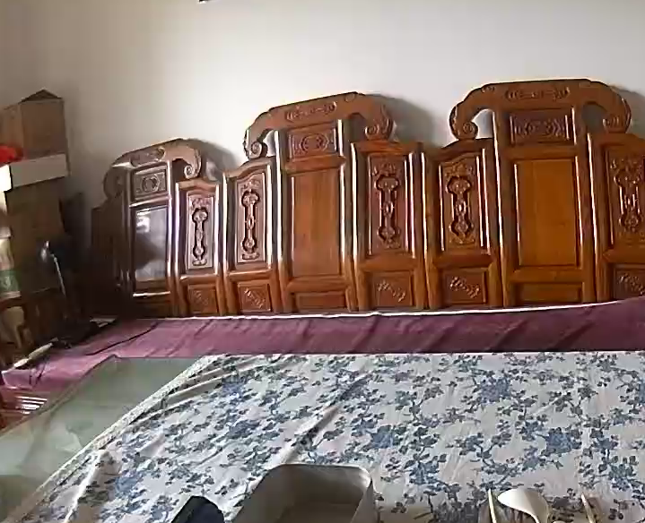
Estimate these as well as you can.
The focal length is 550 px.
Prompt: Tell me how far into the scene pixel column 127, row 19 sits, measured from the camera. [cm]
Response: 204.1 cm

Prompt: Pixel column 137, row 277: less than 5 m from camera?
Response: Yes

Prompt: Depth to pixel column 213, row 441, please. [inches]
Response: 30.4 in

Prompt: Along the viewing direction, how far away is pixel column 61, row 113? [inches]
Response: 88.9 in

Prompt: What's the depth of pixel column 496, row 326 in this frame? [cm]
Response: 133.4 cm

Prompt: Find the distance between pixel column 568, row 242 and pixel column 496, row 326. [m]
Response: 0.340 m

